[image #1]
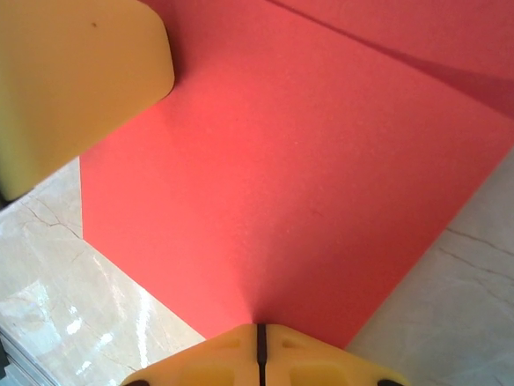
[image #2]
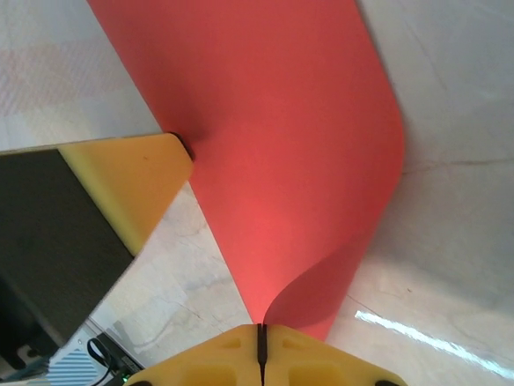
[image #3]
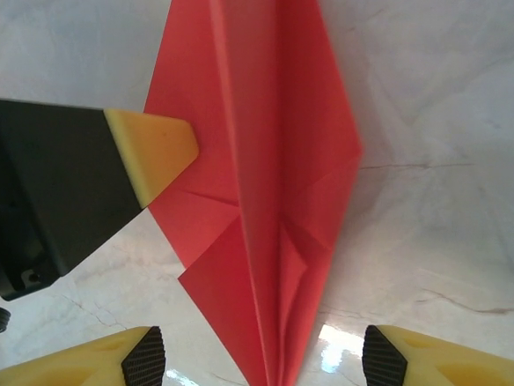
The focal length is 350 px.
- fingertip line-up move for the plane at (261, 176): Left: 0 cm, up: 3 cm
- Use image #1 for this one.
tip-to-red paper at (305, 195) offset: Right: 1 cm, up: 5 cm, back: 1 cm
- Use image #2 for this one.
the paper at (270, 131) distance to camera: 11 cm
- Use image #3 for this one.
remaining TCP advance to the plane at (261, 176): 5 cm
